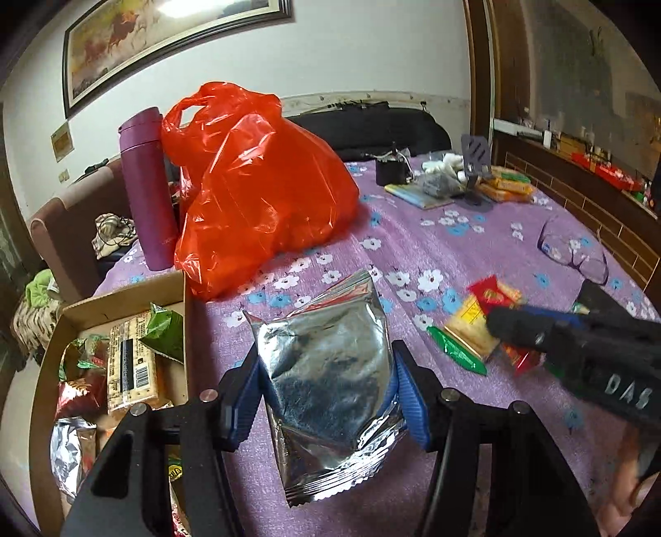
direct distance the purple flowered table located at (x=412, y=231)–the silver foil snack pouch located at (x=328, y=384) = 268 mm
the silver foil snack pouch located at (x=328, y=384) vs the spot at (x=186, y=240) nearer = the silver foil snack pouch located at (x=328, y=384)
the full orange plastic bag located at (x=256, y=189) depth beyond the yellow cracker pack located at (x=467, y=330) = 63 mm
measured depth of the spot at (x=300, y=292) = 253 mm
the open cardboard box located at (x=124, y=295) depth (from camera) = 220 mm
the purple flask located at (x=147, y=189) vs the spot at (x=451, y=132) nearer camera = the purple flask located at (x=147, y=189)
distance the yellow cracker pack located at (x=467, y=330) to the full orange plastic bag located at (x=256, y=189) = 234 mm
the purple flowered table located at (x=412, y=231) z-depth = 316 mm
